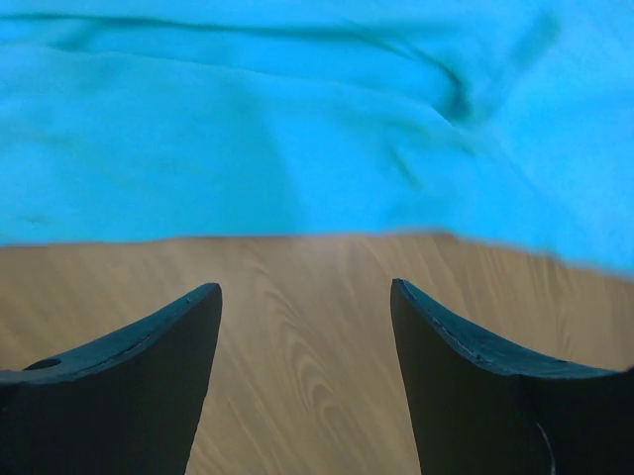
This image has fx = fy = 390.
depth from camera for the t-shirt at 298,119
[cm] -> 23.8 centimeters.
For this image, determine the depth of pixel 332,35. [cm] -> 22.8 centimeters.
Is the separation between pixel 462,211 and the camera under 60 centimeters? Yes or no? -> Yes.
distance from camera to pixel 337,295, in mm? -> 279 millimeters.
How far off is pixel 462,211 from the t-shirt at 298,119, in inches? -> 5.1 inches.
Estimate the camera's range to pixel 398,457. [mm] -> 330 millimeters.
